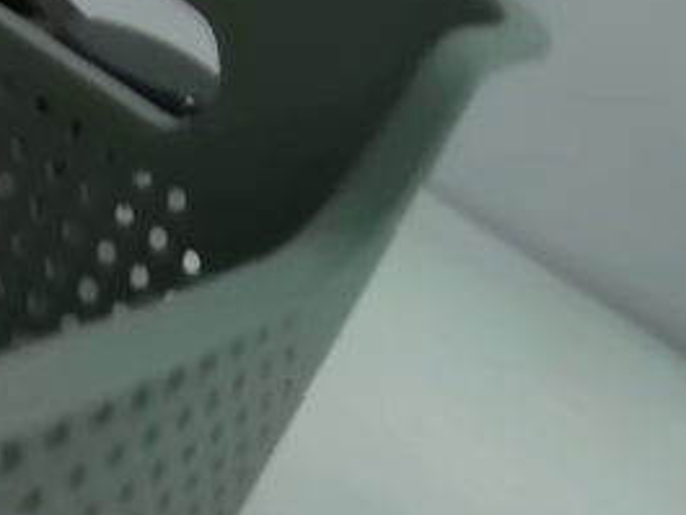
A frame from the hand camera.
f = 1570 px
The surface at column 156, row 293 appears at a camera distance of 347 mm.
The surface at column 159, row 203 appears at a camera distance of 345 mm.
The surface at column 374, row 500 appears at a camera distance of 508 mm.
The surface at column 151, row 99 appears at a camera distance of 379 mm.
The surface at column 394, row 322 appears at a camera distance of 654 mm.
The surface at column 301, row 252 appears at a camera distance of 231 mm.
From the lens, the surface at column 469, row 24 is about 300 mm away.
